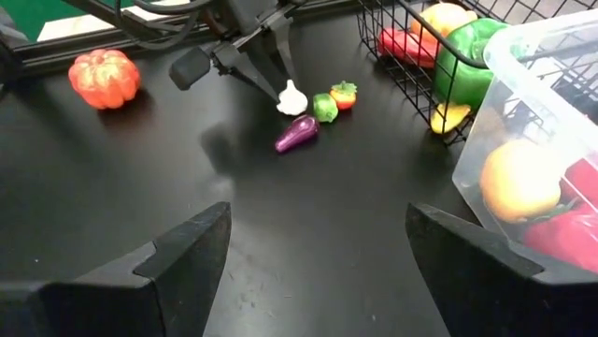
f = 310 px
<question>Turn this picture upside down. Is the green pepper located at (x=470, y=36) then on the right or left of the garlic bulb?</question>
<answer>Left.</answer>
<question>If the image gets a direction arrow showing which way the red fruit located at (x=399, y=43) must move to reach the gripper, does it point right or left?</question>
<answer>Left.</answer>
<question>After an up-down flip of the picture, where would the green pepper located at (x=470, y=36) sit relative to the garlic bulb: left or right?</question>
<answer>Right.</answer>
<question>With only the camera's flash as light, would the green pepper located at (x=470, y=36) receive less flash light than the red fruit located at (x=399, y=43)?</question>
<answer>No.</answer>
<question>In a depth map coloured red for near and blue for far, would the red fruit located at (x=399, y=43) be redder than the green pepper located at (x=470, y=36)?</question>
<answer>No.</answer>
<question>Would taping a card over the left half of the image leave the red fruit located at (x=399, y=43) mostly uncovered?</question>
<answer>Yes.</answer>
